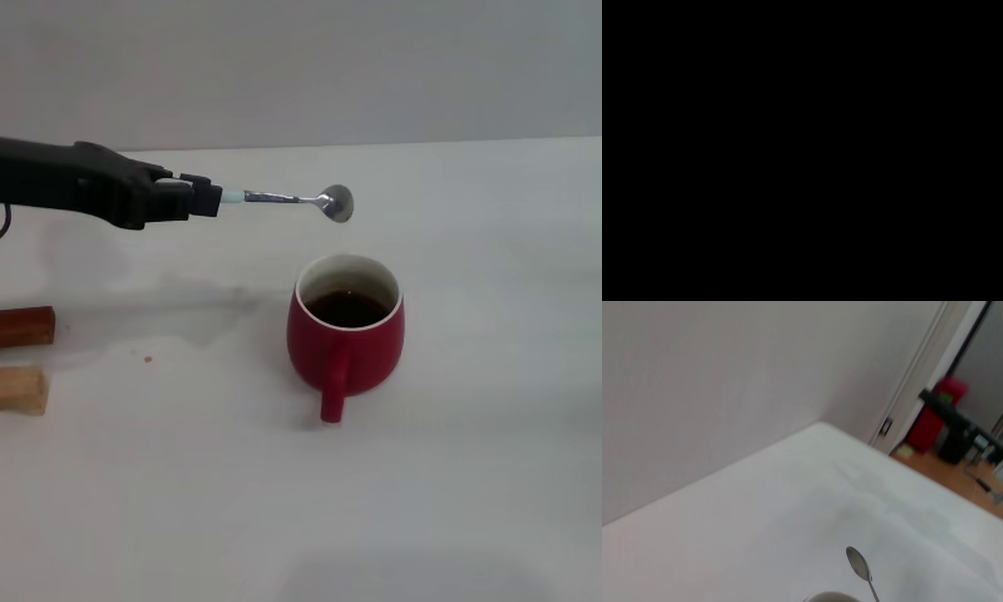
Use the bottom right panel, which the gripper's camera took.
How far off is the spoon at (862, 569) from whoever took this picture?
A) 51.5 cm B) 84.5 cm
A
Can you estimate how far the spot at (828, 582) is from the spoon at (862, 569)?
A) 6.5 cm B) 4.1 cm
A
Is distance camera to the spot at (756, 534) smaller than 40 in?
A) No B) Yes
B
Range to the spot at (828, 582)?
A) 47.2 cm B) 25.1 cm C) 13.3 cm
A
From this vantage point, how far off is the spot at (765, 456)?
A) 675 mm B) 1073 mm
A
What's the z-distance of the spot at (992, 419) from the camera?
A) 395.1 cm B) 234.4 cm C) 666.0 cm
B
